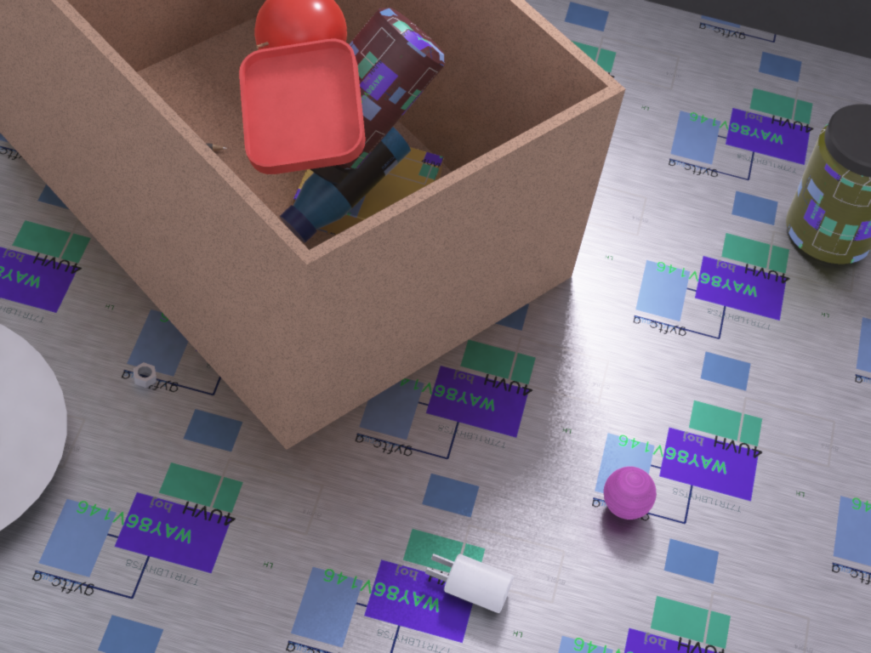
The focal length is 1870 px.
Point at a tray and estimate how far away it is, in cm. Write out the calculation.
Pixel: (301, 106)
Opposite edges: (243, 113), (361, 100)
Span in pixels = sqrt((361 - 243)^2 + (113 - 100)^2) = 119 px
Actual span ≈ 9.0 cm
Depth = focal length * actual span / span in pixels = 1870 * 9.0 / 119 = 141.4 cm
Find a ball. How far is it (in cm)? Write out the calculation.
Pixel: (629, 492)
Opposite edges: (611, 474), (648, 511)
Span in pixels = sqrt((648 - 611)^2 + (511 - 474)^2) = 52 px
Actual span ≈ 3.8 cm
Depth = focal length * actual span / span in pixels = 1870 * 3.8 / 52 = 136.7 cm
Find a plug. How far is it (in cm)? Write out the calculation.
Pixel: (475, 582)
Opposite edges: (460, 597), (475, 560)
Span in pixels = sqrt((475 - 460)^2 + (597 - 560)^2) = 40 px
Actual span ≈ 2.8 cm
Depth = focal length * actual span / span in pixels = 1870 * 2.8 / 40 = 130.9 cm
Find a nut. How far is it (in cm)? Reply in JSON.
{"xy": [146, 370], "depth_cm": 144.4}
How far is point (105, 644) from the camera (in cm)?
130.1
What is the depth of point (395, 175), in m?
1.561
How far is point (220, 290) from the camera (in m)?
1.377
